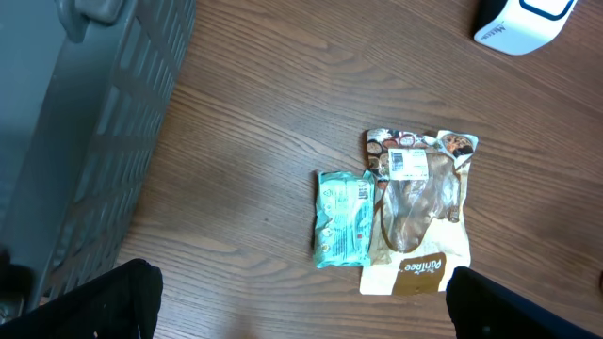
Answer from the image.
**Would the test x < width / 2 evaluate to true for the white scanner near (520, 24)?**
No

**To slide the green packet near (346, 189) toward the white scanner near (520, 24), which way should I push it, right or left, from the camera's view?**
Right

